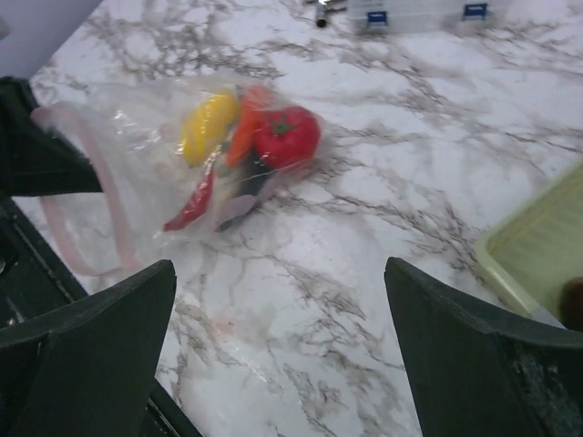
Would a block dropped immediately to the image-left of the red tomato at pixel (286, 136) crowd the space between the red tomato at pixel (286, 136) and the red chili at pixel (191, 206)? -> Yes.
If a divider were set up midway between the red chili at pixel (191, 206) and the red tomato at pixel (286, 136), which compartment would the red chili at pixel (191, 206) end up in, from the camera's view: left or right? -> Left.
